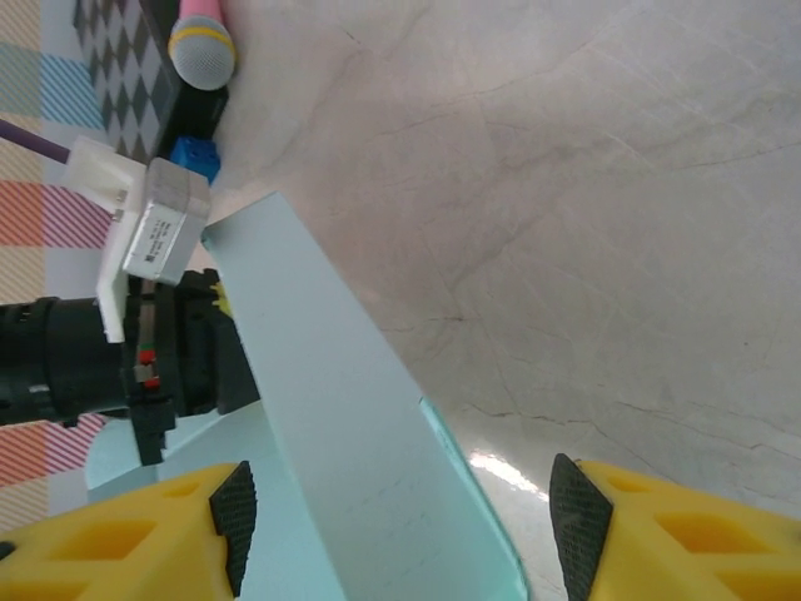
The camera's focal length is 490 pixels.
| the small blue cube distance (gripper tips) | 17 inches |
